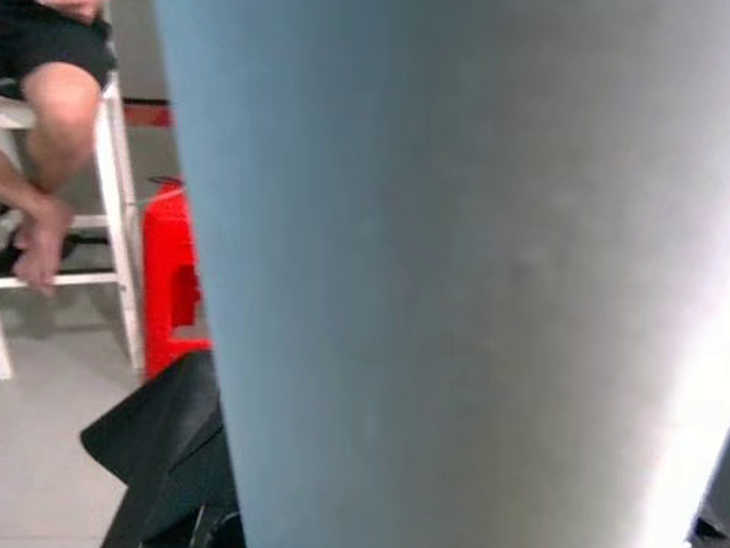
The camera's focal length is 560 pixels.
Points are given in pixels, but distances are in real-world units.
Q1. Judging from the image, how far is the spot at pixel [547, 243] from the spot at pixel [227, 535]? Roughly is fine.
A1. 5 cm.

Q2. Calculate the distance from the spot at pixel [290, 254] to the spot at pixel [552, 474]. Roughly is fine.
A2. 3 cm.

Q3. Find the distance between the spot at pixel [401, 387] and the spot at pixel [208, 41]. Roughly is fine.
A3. 3 cm.

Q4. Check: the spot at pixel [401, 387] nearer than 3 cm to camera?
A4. No.

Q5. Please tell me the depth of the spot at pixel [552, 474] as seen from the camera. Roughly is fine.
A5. 5 cm.

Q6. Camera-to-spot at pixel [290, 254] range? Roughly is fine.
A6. 5 cm.

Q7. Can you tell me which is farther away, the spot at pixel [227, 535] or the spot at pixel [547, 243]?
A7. The spot at pixel [227, 535].

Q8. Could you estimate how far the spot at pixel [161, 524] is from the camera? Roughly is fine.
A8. 6 cm.

